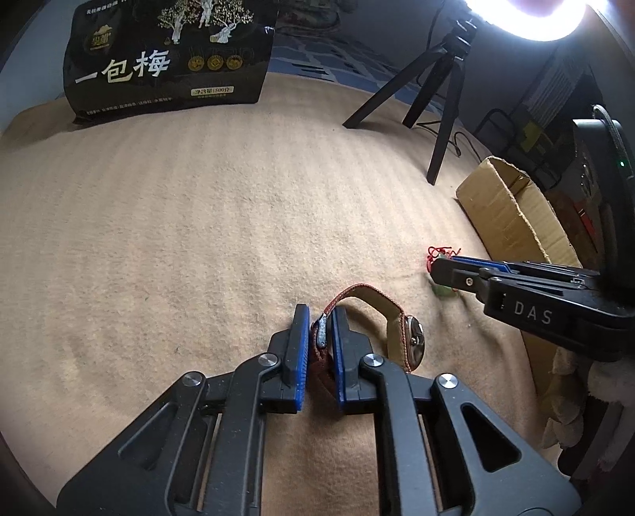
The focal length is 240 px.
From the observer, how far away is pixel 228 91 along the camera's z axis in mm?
211

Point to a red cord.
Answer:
[442, 254]

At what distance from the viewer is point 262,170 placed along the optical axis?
180 mm

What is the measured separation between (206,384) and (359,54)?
99.8cm

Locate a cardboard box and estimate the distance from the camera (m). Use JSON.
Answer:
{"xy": [504, 214], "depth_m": 0.181}

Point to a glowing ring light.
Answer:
[528,20]

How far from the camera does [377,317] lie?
0.142 metres

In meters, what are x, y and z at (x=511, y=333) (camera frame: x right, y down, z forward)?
(0.181, 0.078, 0.167)

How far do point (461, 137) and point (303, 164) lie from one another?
1.286 ft

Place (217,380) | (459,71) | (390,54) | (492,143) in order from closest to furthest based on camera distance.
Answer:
(217,380) → (459,71) → (390,54) → (492,143)

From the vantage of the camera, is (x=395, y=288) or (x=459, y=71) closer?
(x=395, y=288)

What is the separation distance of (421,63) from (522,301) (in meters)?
0.257

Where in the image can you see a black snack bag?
[166, 59]

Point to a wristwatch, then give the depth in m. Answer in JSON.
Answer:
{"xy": [372, 321], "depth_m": 0.140}

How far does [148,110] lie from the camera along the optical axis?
0.599ft

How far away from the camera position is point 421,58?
0.616ft

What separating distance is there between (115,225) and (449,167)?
0.377m

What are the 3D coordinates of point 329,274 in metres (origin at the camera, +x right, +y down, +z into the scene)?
(0.007, 0.015, 0.148)

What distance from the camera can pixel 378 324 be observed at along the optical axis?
140mm

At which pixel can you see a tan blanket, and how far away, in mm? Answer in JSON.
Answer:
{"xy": [198, 222], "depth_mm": 140}

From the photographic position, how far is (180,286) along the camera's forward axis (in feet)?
0.385

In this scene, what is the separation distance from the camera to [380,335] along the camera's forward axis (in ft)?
0.446

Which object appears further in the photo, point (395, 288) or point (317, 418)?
point (395, 288)
